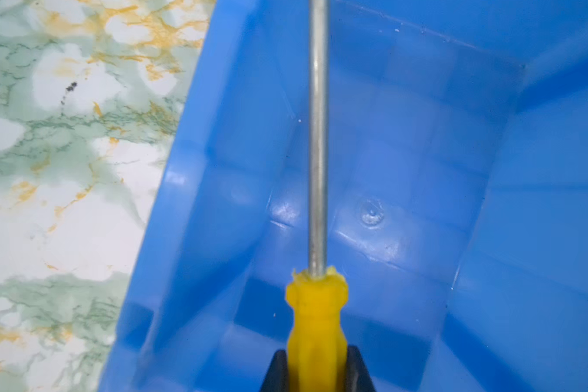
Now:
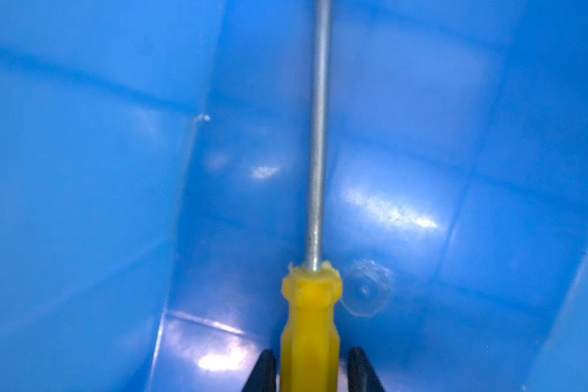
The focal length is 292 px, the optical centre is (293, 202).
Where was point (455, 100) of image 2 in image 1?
[415, 120]
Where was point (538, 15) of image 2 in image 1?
[452, 86]
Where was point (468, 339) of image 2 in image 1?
[426, 243]
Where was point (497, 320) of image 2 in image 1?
[441, 233]
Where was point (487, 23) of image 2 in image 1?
[429, 88]
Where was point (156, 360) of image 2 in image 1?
[259, 248]
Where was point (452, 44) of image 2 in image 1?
[413, 96]
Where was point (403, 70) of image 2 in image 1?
[391, 106]
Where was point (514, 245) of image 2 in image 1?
[447, 192]
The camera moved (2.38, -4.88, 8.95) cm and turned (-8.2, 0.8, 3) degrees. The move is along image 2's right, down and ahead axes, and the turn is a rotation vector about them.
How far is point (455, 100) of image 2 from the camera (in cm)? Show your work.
Same point in image 1: (415, 120)
Lens distortion: small, but non-square pixels can throw off triangulation
Depth ≈ 8.3 cm
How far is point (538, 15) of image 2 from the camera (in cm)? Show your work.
Same point in image 1: (452, 86)
Lens distortion: small, but non-square pixels can throw off triangulation
Depth ≈ 7.9 cm
